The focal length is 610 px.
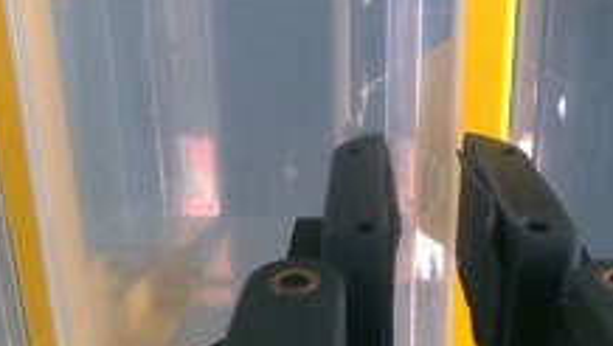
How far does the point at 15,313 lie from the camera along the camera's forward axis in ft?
0.451

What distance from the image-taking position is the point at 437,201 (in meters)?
0.097

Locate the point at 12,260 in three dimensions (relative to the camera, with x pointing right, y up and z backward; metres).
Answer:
(-0.060, -0.018, -0.135)

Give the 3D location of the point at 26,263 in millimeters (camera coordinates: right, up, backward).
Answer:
(-57, -19, -134)

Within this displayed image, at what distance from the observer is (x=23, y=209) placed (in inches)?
5.13

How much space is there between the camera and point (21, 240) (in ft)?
0.434

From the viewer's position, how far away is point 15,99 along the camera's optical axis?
0.120 m

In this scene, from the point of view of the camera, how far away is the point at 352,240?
7.6 cm

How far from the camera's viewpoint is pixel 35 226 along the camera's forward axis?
131mm

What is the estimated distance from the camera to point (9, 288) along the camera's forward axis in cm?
13.6

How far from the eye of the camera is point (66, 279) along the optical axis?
13.9cm
